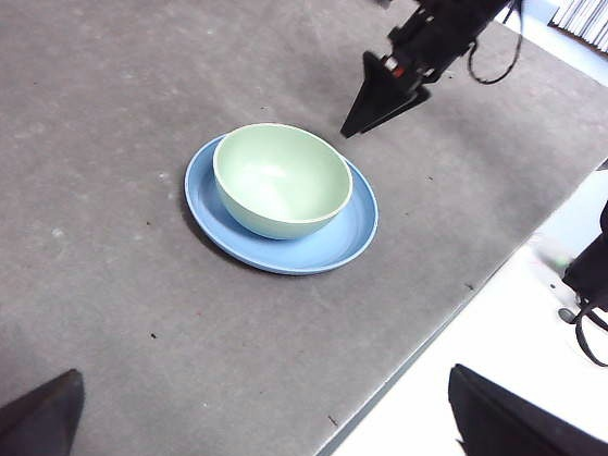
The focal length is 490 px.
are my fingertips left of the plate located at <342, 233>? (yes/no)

Yes

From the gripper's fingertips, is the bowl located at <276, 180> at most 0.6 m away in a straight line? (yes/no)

Yes

